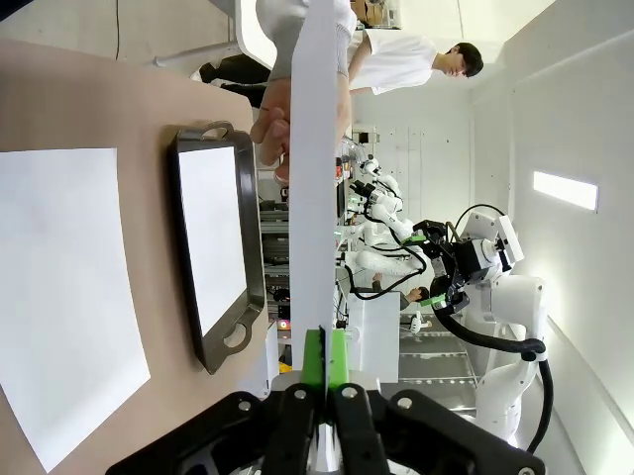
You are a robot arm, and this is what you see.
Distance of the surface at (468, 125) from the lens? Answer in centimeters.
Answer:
464.5 centimeters
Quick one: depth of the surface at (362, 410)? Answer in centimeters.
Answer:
10.0 centimeters
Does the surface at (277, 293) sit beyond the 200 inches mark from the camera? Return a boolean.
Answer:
False
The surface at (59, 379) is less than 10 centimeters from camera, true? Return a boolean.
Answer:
False
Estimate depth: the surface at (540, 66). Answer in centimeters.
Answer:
246.8 centimeters
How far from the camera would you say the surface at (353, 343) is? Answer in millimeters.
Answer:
2406 millimeters
